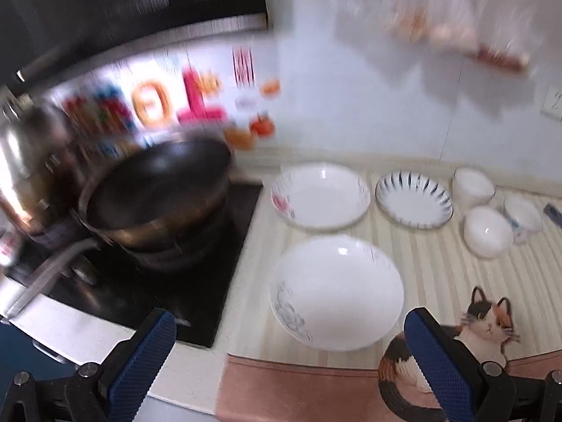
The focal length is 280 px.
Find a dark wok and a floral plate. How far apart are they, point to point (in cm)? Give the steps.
Dark wok: at (160, 192), depth ≈ 52.2 cm
Floral plate: at (320, 195), depth ≈ 59.6 cm
Offset across the image ≈ 33.3 cm
Depth offset = 59.6 - 52.2 = 7.4 cm
Straight-line distance = sqrt(offset across the image^2 + depth offset^2) = sqrt(33.3^2 + 7.4^2) = 34.1 cm
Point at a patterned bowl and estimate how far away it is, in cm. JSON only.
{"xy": [524, 215], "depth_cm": 47.3}
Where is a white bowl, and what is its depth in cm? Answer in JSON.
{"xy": [473, 186], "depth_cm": 54.3}
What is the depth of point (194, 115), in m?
0.59
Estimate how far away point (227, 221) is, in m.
0.55
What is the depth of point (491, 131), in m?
0.52
